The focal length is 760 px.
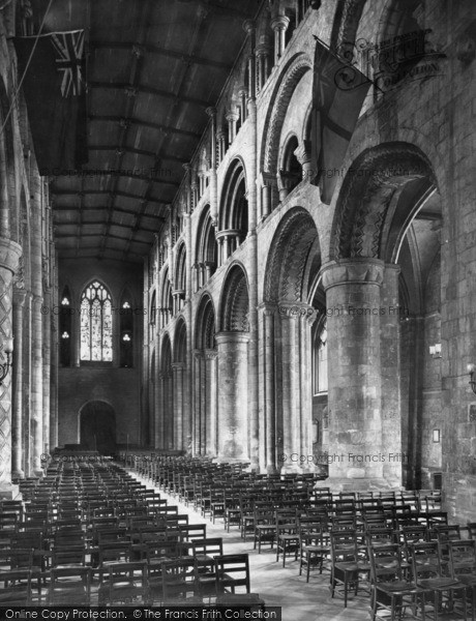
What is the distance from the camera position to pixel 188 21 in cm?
2814

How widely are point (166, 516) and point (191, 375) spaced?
2683 cm

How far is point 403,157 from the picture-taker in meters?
17.2

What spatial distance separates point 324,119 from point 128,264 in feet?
149

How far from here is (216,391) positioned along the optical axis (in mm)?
38406

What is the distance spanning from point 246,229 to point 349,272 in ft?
46.0

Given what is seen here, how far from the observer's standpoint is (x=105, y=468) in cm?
2864

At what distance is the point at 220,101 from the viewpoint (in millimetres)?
34531

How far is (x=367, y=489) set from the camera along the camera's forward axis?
1867 cm

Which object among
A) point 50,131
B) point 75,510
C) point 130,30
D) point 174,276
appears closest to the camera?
point 75,510

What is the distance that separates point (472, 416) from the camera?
12.9 meters

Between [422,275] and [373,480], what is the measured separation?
37.4 ft

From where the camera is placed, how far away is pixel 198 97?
34406mm

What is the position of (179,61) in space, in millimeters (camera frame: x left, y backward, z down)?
(2364, -30734, -10063)

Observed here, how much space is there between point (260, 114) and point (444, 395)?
16.7 meters

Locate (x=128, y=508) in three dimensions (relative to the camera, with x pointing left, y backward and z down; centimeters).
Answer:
(200, -1394, 363)

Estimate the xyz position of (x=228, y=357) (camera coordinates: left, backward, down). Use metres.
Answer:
(0.43, -32.88, 2.04)

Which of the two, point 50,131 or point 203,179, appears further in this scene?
point 203,179

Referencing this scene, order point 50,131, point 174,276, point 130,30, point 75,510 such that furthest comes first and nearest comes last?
1. point 174,276
2. point 130,30
3. point 50,131
4. point 75,510

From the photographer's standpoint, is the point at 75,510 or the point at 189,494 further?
the point at 189,494

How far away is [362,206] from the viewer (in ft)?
63.2

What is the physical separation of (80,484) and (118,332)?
4095 centimetres
